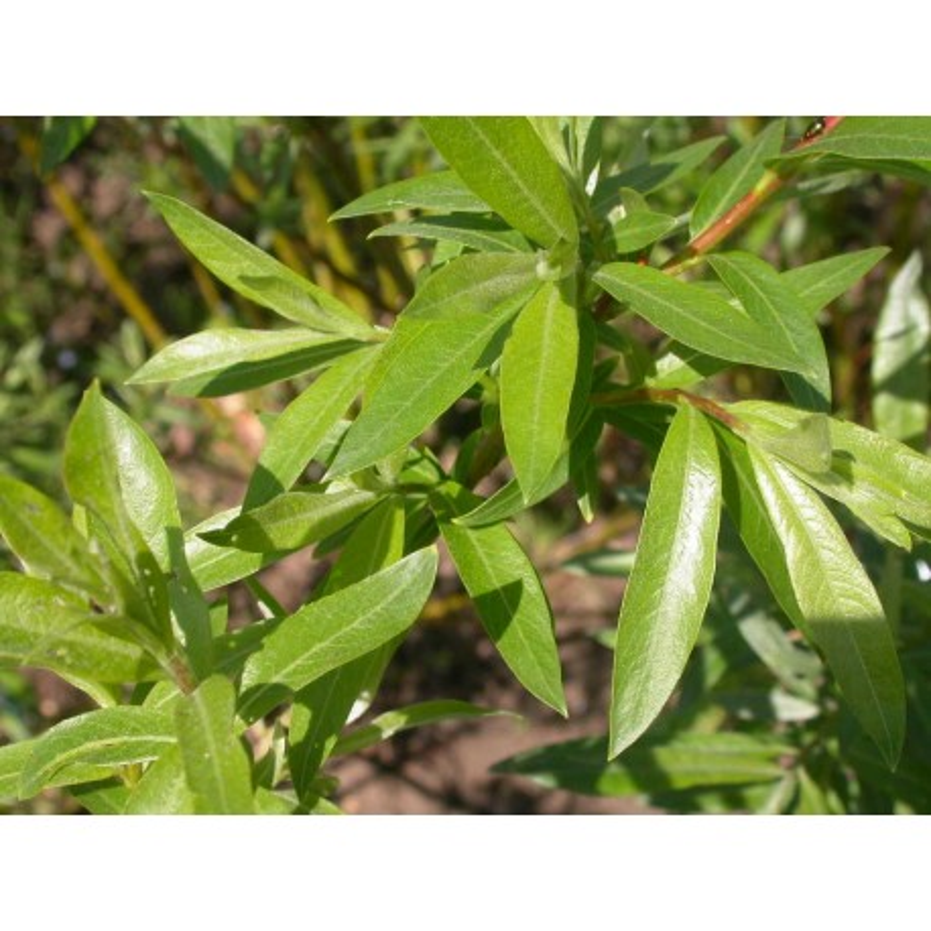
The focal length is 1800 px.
[request] Estimate, in the real 3D scene, the distance from the narrow willow leaf at 665,578 to point 499,299. Tell me briefly.
[reply] Just about 0.065 m.
[request] What depth would a depth sensor at the camera report for the narrow willow leaf at 665,578? Tell me briefly.
[reply] Depth: 0.356 m.
[request] If I'm looking through this camera, how far away is point 730,562? Tell me briefly.
[reply] Close to 0.532 m.
[request] What's the as-the-crow-flies distance from point 401,423 to point 730,562? Tell me briefly.
[reply] About 0.198 m, straight-line.
